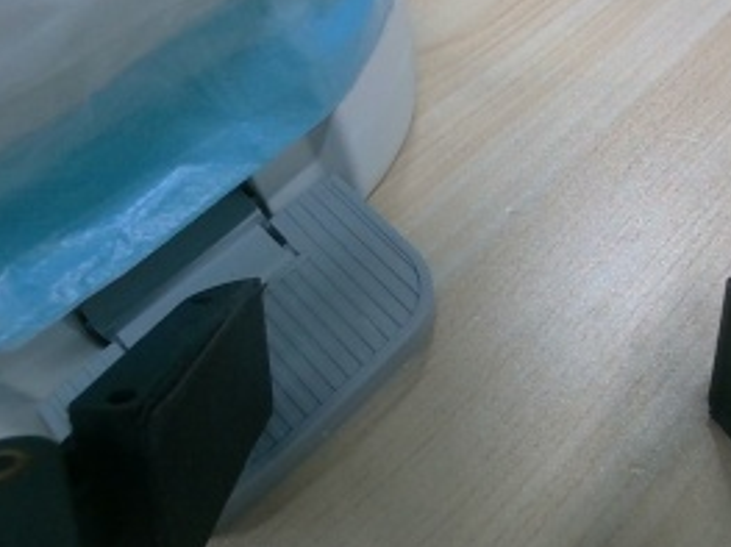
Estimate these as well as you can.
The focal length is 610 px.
Which has the larger distance to the camera, the grey ribbed pedal located at (334, 309) or the spot at pixel (623, 48)?
spot at pixel (623, 48)
Distance of the spot at pixel (93, 6) relative to the grey ribbed pedal located at (334, 309), in centimeters? A rough figure will do. Digits only.
7
ok so the spot at pixel (93, 6) and the spot at pixel (696, 281), which one is further away from the camera in this shot
spot at pixel (696, 281)
How do the spot at pixel (690, 359) and the spot at pixel (473, 270) compare, which is closer to the camera?
spot at pixel (690, 359)
If I drew a straight line from the spot at pixel (696, 281) to the spot at pixel (254, 126), how long would it be, in centimeters? A rough figure will do. Digits only.
9
Let me know whether the spot at pixel (254, 126) is farther from the camera than 20 centimetres. True or false?
false
Tell me the distance from the viewpoint to the spot at pixel (348, 62). (in centimeters) A rough figure will do. Digits only.
10
